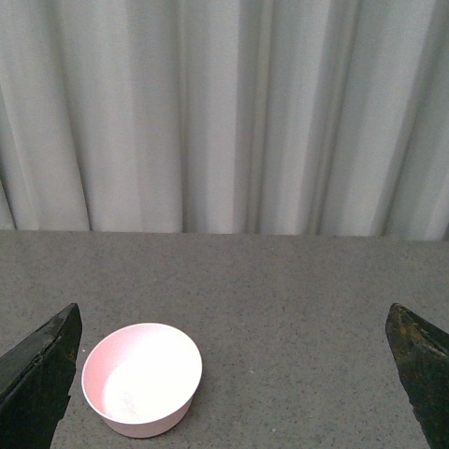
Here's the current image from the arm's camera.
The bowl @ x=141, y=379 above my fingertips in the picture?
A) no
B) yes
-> A)
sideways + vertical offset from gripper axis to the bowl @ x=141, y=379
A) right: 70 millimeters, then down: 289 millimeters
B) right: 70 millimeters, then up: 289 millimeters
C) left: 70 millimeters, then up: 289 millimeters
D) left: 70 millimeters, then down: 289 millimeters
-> D)
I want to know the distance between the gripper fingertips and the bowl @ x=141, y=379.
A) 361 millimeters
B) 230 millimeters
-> A)
